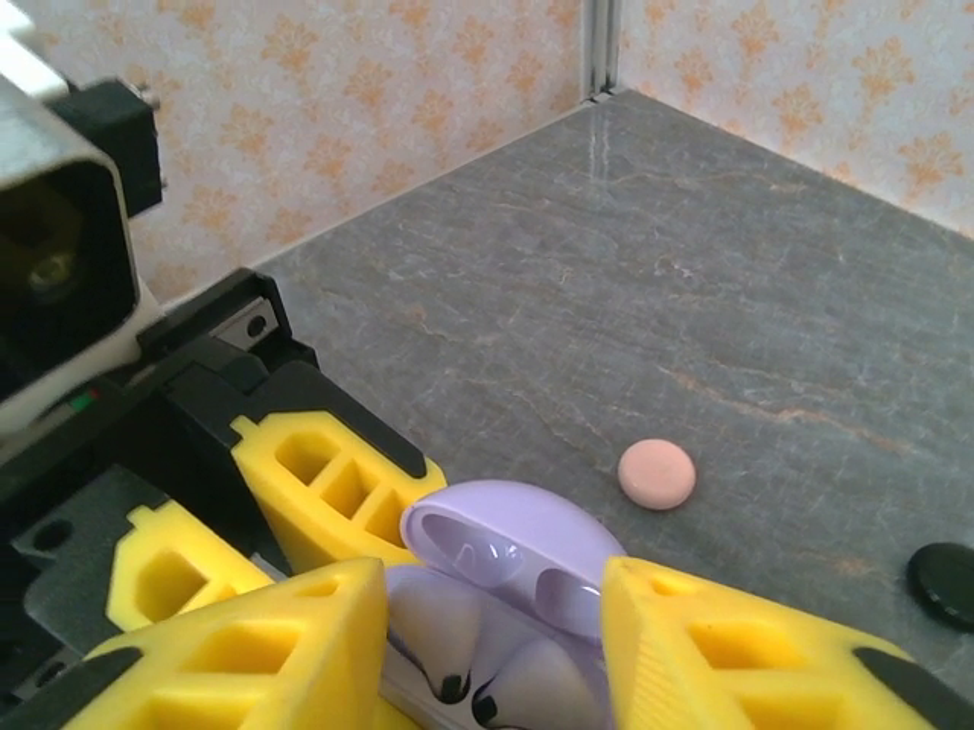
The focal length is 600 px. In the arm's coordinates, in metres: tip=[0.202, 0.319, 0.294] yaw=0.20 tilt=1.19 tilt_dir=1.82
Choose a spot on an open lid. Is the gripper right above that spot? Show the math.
Open lid: at (510, 531)
Where the gripper would land: (502, 608)
Gap right in the image ≈ 0.003 m
Gap up in the image ≈ 0.008 m
Image right, in the arm's axes = (cos(yaw), sin(yaw)) = (cos(0.20), sin(0.20)) = (0.980, 0.199)
Image up, in the arm's axes = (-sin(yaw), cos(yaw)) = (-0.199, 0.980)
Move = gap right × image right + gap up × image up = 0.003 × (0.980, 0.199) + 0.008 × (-0.199, 0.980) = (0.001, 0.008) m
Goal = tip + move = (0.202, 0.319) + (0.001, 0.008) = (0.203, 0.327) m
Distance to move = √(0.001² + 0.008²) = 0.008 m
Lined up (within 0.02 m)? 0.008 < 0.02, so yes
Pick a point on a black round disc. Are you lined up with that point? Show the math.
Black round disc: at (947, 581)
Where the gripper would land: (502, 608)
Gap right in the image ≈ 0.224 m
Gap up in the image ≈ 0.092 m
Image right, in the arm's axes = (cos(yaw), sin(yaw)) = (cos(0.20), sin(0.20)) = (0.980, 0.199)
Image up, in the arm's axes = (-sin(yaw), cos(yaw)) = (-0.199, 0.980)
Move = gap right × image right + gap up × image up = 0.224 × (0.980, 0.199) + 0.092 × (-0.199, 0.980) = (0.201, 0.135) m
Goal = tip + move = (0.202, 0.319) + (0.201, 0.135) = (0.403, 0.454) m
Distance to move = √(0.201² + 0.135²) = 0.242 m
Lined up (within 0.02 m)? 0.242 ≥ 0.02, so no
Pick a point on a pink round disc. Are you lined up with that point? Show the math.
Pink round disc: at (658, 473)
Where the gripper would land: (502, 608)
Gap right in the image ≈ 0.078 m
Gap up in the image ≈ 0.170 m
Image right, in the arm's axes = (cos(yaw), sin(yaw)) = (cos(0.20), sin(0.20)) = (0.980, 0.199)
Image up, in the arm's axes = (-sin(yaw), cos(yaw)) = (-0.199, 0.980)
Move = gap right × image right + gap up × image up = 0.078 × (0.980, 0.199) + 0.170 × (-0.199, 0.980) = (0.043, 0.182) m
Goal = tip + move = (0.202, 0.319) + (0.043, 0.182) = (0.245, 0.501) m
Distance to move = √(0.043² + 0.182²) = 0.187 m
Lined up (within 0.02 m)? 0.187 ≥ 0.02, so no
